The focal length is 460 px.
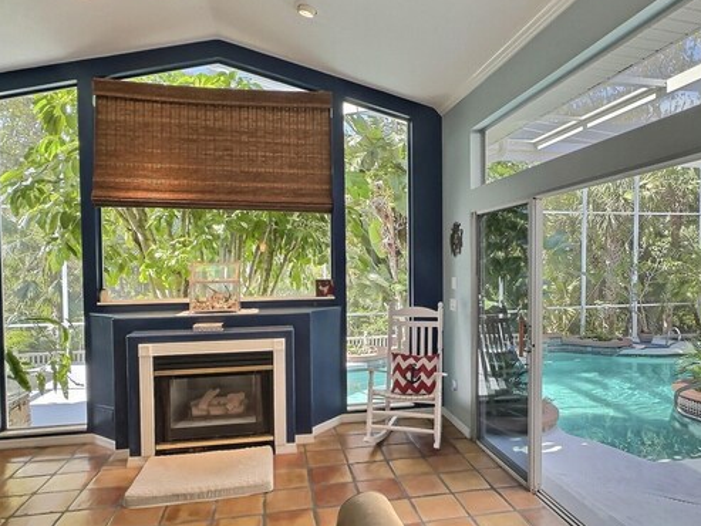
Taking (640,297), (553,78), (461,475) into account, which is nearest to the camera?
(553,78)

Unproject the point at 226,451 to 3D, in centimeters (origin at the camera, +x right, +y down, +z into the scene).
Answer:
(-93, 143, 350)

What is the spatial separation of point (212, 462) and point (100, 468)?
83 cm

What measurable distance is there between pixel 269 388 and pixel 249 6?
2.85m

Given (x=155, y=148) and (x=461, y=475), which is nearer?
(x=461, y=475)

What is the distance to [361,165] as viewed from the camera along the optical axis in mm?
4399

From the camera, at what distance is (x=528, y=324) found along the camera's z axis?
2881 millimetres

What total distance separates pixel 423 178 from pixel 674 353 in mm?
5279

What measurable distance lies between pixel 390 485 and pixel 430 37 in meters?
2.96

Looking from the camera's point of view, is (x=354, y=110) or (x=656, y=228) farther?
(x=656, y=228)

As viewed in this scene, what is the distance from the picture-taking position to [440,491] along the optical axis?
2.86m

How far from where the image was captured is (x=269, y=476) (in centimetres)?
307

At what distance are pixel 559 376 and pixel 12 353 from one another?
21.3ft

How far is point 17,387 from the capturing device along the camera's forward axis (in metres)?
3.95

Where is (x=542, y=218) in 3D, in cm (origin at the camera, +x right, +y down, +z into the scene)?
(121, -28, 284)

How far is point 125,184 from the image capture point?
388 cm

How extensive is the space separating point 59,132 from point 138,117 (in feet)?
2.38

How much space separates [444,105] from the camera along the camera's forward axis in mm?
4142

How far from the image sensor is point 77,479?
323 cm

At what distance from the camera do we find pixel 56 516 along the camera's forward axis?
2747 millimetres

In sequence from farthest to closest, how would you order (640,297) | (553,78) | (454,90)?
1. (640,297)
2. (454,90)
3. (553,78)

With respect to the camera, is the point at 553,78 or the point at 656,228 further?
the point at 656,228

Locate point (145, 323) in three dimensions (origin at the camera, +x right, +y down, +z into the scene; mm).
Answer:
(-1576, 473, 3657)
